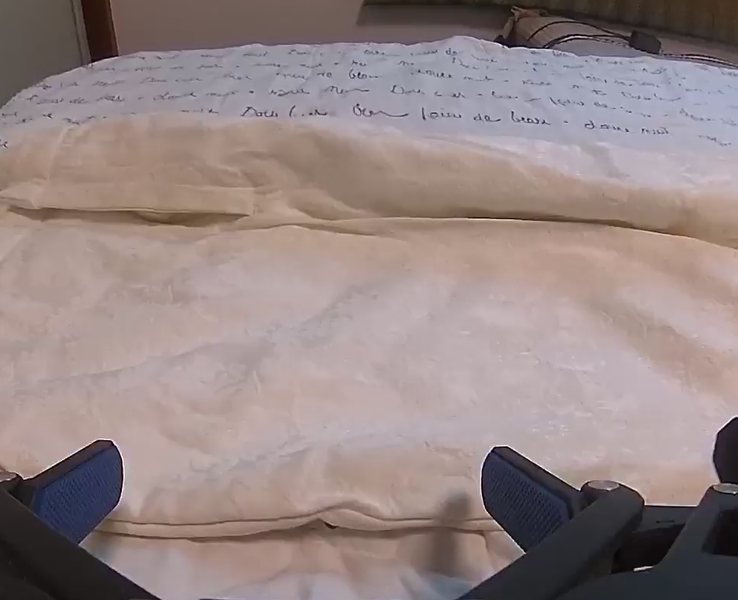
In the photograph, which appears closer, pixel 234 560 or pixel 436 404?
pixel 234 560

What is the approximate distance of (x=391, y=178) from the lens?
1.092 feet

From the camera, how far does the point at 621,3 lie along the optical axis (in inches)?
53.04

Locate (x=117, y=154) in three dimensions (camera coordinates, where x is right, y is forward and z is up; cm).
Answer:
(-16.9, 35.5, 10.0)

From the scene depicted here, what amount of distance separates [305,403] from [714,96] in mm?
721

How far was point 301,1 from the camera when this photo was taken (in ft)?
4.713

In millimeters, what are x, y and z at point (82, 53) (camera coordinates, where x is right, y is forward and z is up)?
(-822, 1423, 735)

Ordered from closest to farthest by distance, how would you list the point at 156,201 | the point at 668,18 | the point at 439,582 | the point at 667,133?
the point at 439,582 → the point at 156,201 → the point at 667,133 → the point at 668,18

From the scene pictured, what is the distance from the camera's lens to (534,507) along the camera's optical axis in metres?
0.113

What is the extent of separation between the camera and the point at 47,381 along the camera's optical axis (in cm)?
22.6

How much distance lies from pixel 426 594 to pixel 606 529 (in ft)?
0.335

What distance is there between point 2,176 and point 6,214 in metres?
0.038

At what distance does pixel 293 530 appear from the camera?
0.593 ft

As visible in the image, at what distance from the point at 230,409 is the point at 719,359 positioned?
23.4 cm

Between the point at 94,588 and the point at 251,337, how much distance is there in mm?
197

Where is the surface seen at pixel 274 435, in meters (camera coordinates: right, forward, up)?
(-0.035, 0.213, -0.052)

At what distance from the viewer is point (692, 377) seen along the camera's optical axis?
23.8cm

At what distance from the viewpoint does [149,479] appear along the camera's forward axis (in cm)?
19.0

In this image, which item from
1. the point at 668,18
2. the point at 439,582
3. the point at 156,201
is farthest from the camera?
the point at 668,18

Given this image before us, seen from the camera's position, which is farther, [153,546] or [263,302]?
[263,302]

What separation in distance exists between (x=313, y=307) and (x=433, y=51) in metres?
0.573

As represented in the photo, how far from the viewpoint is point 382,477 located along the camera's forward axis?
0.189 m

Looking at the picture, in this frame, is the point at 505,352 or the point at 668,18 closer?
the point at 505,352
